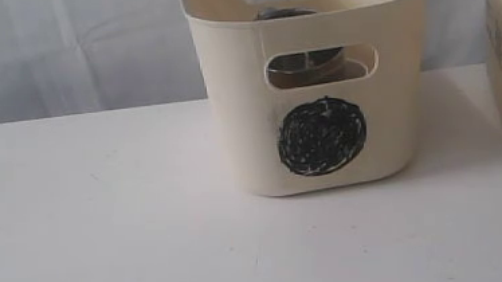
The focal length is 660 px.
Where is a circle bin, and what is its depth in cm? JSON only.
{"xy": [306, 133], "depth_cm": 48.7}
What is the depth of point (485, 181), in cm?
51.9
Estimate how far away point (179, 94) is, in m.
0.783
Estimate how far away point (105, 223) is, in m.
0.518
